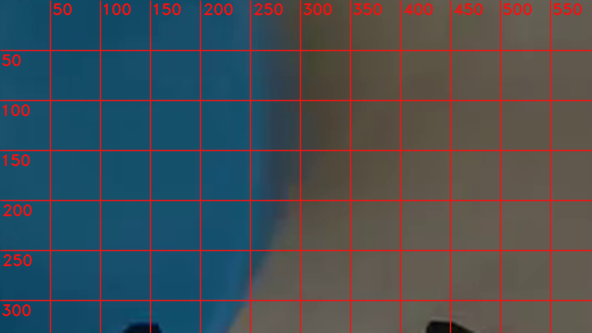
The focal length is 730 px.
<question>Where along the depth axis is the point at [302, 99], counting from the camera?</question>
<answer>Approx. 0.189m.</answer>
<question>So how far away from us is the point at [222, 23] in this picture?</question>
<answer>Approx. 0.189m.</answer>
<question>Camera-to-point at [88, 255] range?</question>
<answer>Approx. 0.207m.</answer>
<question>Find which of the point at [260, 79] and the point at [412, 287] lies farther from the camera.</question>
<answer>The point at [412, 287].</answer>
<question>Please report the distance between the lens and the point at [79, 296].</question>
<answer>Approx. 0.200m.</answer>
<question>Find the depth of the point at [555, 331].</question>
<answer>Approx. 0.179m.</answer>
